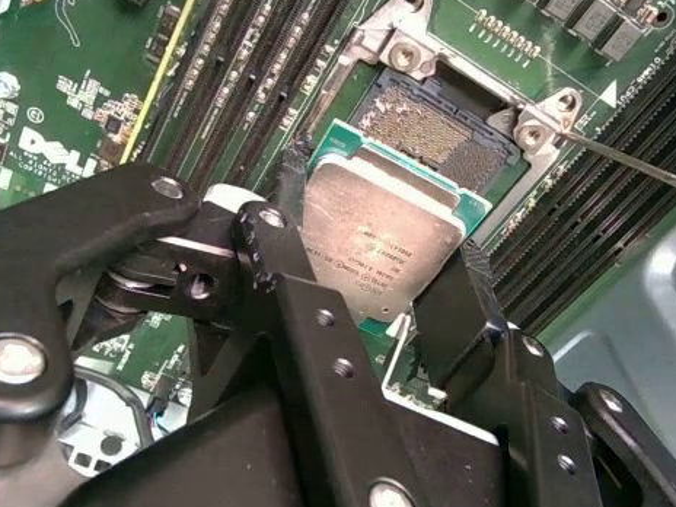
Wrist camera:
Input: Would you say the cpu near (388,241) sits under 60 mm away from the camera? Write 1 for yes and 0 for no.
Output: 0
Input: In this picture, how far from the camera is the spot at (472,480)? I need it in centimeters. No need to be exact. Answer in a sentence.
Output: The range from the camera to the spot at (472,480) is 8 cm.
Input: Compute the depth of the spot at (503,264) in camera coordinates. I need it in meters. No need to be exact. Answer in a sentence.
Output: From the viewpoint of this photo, the spot at (503,264) is 0.21 m away.
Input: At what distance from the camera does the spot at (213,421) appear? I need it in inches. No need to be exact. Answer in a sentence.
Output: The spot at (213,421) sits 3 in from the camera.
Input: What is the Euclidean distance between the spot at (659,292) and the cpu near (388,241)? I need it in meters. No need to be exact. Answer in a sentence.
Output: A straight line from the spot at (659,292) to the cpu near (388,241) would be 0.11 m long.
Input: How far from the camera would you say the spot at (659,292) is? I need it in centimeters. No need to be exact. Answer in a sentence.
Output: The camera is separated from the spot at (659,292) by 20 cm.
